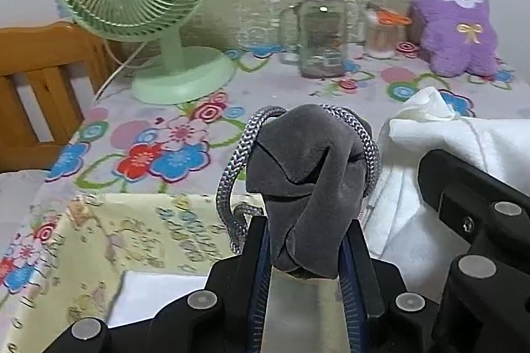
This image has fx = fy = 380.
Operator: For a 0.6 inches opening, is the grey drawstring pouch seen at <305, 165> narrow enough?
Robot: nope
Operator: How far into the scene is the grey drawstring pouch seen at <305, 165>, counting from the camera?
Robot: 4.0 inches
